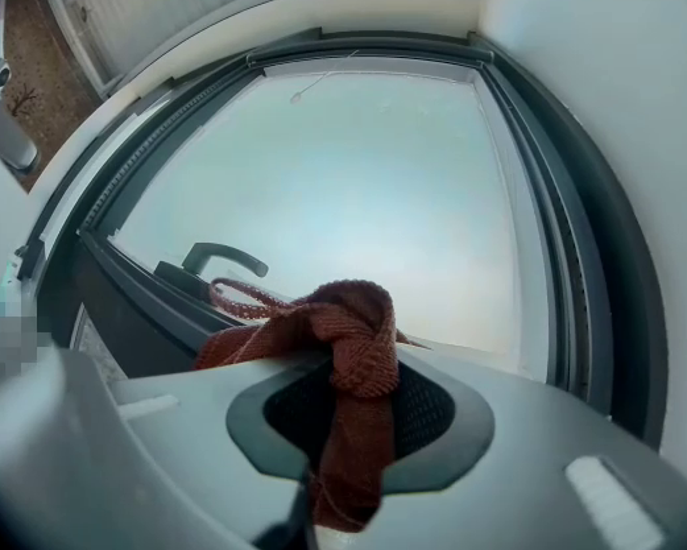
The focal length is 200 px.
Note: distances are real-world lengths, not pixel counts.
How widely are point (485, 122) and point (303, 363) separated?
0.515 metres

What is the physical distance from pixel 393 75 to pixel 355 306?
0.692 metres

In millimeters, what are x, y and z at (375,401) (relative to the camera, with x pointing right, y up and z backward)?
(13, -55, -80)

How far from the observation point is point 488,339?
0.571ft

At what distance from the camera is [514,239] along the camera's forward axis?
0.198 m

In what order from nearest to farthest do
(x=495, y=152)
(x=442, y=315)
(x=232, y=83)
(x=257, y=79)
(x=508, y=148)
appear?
(x=442, y=315) → (x=508, y=148) → (x=495, y=152) → (x=232, y=83) → (x=257, y=79)

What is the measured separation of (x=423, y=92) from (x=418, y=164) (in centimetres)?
30.5

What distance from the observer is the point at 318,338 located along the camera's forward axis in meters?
0.090

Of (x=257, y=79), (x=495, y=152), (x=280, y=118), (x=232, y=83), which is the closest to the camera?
(x=495, y=152)

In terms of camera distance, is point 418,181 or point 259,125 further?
point 259,125

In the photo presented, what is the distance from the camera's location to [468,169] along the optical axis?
250mm

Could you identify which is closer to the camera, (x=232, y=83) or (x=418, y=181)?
(x=418, y=181)

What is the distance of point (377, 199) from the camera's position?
251mm

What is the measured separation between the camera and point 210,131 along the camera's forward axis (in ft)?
1.372

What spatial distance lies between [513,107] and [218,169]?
562mm

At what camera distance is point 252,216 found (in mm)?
270

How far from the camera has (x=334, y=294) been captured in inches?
3.48

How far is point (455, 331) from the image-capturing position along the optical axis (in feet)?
0.603

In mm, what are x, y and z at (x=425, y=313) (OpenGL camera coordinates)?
(83, -41, -195)

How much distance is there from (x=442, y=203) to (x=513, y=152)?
15.2 cm

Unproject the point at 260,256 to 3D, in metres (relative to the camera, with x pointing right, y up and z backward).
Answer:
(-0.105, 0.022, -0.243)

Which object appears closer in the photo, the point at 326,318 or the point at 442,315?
the point at 326,318

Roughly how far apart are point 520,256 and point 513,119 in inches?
9.35
